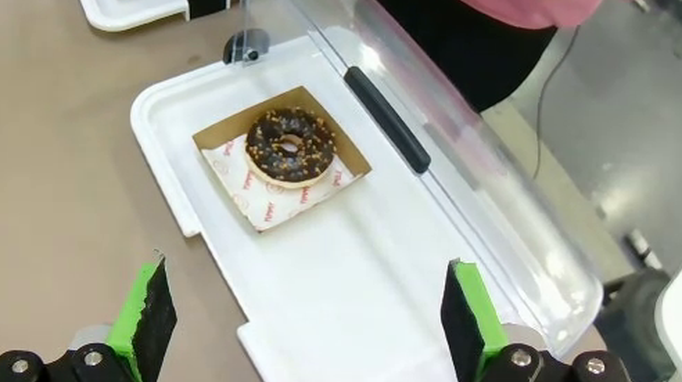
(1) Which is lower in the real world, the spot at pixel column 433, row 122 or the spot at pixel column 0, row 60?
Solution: the spot at pixel column 0, row 60
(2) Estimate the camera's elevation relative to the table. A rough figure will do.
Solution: 18 inches
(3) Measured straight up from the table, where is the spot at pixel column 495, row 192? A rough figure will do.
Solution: 7 inches
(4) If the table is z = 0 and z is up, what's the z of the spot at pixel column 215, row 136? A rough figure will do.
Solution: 1 inch
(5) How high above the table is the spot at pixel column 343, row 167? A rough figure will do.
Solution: 1 inch
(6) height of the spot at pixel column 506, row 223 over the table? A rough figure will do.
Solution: 7 inches
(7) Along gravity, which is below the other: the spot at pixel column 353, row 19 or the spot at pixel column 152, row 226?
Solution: the spot at pixel column 152, row 226
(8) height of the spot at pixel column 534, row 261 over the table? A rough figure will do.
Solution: 7 inches
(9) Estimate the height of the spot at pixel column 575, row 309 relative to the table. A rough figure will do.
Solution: 7 inches
